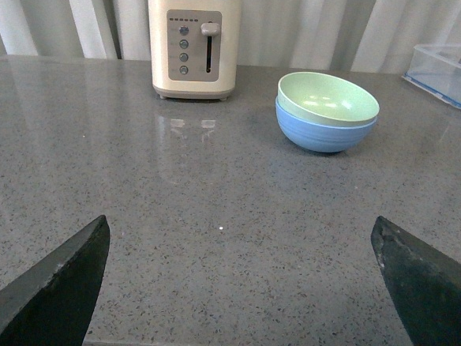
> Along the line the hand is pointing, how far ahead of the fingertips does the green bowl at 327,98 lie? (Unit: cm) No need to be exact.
39 cm.
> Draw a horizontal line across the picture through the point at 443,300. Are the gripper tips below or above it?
Above.
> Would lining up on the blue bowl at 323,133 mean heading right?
Yes.
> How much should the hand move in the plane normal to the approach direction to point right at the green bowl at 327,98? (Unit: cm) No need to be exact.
Right: 18 cm; down: 9 cm.
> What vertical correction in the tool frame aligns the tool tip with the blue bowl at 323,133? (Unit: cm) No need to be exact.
Down: 10 cm.
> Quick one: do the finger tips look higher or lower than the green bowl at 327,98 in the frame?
Lower.
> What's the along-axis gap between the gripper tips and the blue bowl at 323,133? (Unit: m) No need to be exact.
0.28 m.
